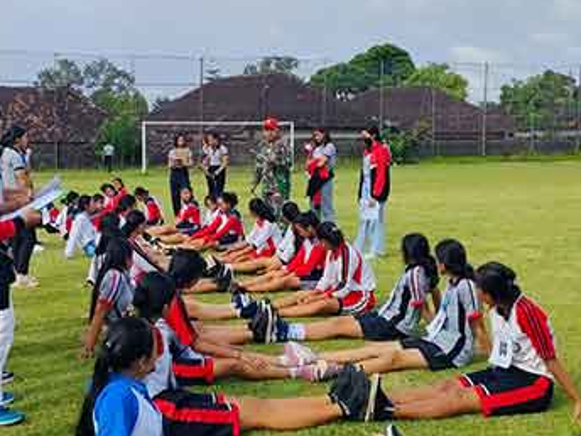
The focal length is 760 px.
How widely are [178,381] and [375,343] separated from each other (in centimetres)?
197

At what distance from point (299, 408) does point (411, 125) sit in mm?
44669

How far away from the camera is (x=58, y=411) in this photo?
5.27 metres

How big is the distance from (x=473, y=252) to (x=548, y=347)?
708 cm

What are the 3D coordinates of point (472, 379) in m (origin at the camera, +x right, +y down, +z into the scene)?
(1.23, 1.11, 5.33)

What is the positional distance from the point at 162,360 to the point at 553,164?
3965 centimetres

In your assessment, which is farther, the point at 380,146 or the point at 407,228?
the point at 407,228

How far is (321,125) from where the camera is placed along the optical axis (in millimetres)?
42217

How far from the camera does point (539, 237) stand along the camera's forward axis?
13.7 meters

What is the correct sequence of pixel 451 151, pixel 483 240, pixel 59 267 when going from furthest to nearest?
pixel 451 151
pixel 483 240
pixel 59 267

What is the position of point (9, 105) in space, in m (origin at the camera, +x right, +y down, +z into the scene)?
(-14.04, -5.61, 36.99)

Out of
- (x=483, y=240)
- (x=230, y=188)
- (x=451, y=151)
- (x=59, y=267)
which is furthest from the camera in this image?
(x=451, y=151)

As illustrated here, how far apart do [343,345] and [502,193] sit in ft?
56.8

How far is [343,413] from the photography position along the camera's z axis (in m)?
4.99

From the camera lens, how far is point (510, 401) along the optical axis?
5.16 metres

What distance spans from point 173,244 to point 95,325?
7053mm

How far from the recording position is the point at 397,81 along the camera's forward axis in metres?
54.4

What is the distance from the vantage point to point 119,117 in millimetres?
36282

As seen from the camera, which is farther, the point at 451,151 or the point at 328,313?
the point at 451,151

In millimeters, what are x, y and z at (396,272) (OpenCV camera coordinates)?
(1448, 762, 10702)

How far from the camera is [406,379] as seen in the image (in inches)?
238

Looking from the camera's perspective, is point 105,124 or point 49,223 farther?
point 105,124

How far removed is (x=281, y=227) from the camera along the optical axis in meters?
12.7
